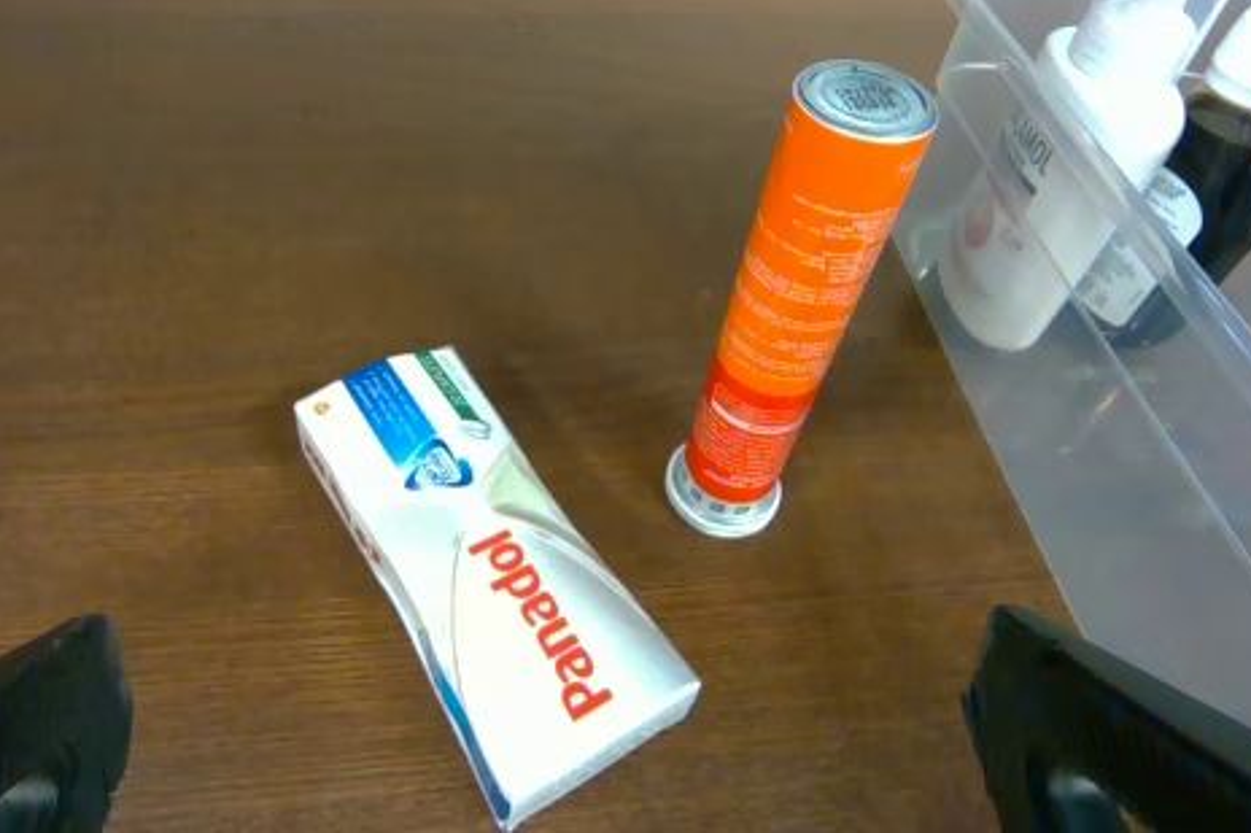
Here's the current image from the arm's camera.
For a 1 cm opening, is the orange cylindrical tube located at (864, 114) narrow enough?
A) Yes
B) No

B

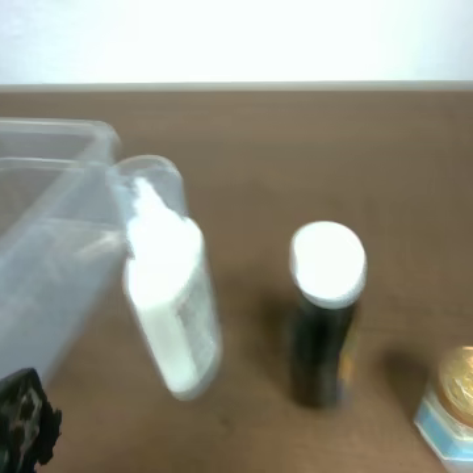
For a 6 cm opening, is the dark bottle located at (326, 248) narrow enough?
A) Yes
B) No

A

